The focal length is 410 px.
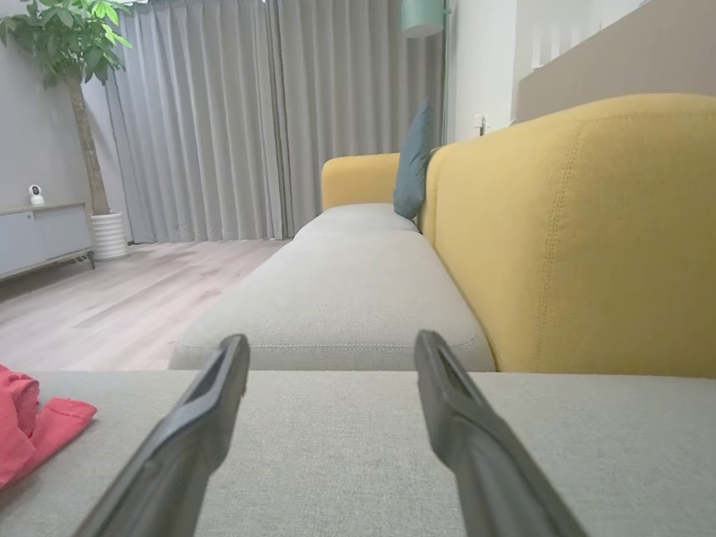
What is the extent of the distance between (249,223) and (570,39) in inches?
114.04

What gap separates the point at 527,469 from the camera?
68 millimetres

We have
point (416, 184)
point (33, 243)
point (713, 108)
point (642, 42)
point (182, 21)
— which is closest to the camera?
point (713, 108)

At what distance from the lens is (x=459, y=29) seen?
2948 mm

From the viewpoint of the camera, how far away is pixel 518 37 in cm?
170.2

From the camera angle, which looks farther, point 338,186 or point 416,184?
point 338,186

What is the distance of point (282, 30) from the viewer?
3574 mm

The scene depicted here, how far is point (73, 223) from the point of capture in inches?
107.93

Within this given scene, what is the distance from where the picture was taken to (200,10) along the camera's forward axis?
11.694ft

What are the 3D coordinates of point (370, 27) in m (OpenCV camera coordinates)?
(0.091, -1.941, 3.549)

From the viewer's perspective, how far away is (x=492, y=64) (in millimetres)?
2058

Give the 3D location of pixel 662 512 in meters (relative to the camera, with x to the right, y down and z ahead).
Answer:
(0.200, 0.160, 0.263)

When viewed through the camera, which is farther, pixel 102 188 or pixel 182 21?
pixel 182 21

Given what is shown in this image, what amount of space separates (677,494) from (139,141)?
439.6cm

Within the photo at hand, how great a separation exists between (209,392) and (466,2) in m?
3.191

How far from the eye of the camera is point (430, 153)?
6.237ft

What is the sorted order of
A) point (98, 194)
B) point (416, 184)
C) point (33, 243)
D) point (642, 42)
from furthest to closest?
point (98, 194)
point (33, 243)
point (416, 184)
point (642, 42)

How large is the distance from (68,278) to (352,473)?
305.8 cm

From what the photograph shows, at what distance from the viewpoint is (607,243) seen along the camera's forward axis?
53.4 centimetres

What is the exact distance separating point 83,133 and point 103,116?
72.3 centimetres

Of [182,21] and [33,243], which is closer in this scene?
[33,243]

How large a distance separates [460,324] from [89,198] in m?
3.653

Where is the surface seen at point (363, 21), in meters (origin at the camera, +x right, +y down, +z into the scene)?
(0.030, -1.992, 3.541)
